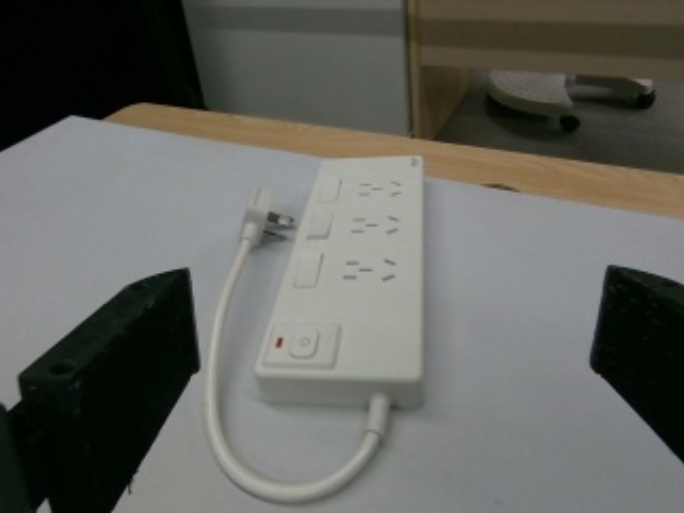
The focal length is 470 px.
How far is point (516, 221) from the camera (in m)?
0.342
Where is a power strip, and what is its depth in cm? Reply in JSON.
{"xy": [343, 343], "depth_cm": 24.3}
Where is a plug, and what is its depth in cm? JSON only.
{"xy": [261, 219], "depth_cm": 33.2}
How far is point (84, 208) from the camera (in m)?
0.426
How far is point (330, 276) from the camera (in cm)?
28.2
